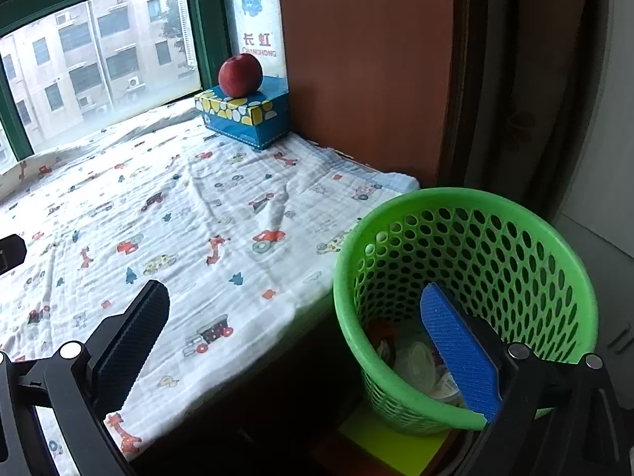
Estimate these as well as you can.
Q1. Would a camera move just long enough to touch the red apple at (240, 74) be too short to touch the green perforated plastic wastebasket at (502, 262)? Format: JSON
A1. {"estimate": "no"}

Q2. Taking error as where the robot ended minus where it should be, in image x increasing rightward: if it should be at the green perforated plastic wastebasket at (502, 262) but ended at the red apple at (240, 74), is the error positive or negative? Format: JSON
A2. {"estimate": "negative"}

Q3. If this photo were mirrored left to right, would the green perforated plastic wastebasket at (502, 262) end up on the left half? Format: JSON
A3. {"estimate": "yes"}

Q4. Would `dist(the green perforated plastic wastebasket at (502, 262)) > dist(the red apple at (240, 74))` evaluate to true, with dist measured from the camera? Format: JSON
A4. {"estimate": "no"}

